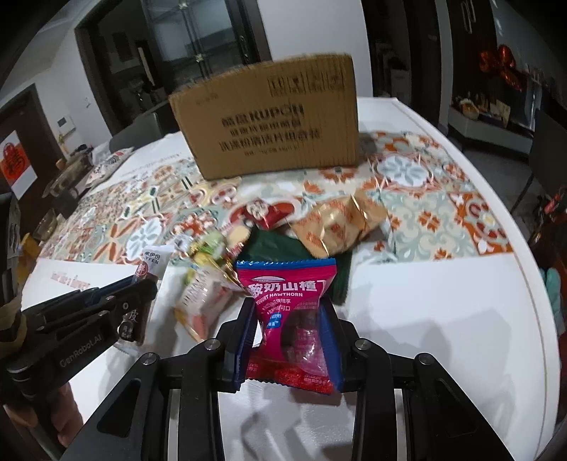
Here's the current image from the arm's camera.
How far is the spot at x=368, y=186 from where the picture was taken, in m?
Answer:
0.245 m
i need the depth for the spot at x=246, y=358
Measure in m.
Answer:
0.076 m
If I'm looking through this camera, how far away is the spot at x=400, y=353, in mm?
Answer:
127 mm
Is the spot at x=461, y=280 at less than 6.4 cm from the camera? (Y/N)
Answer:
N
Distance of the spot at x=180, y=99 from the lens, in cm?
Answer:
21.1 cm
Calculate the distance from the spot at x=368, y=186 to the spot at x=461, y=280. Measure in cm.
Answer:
15.3 cm
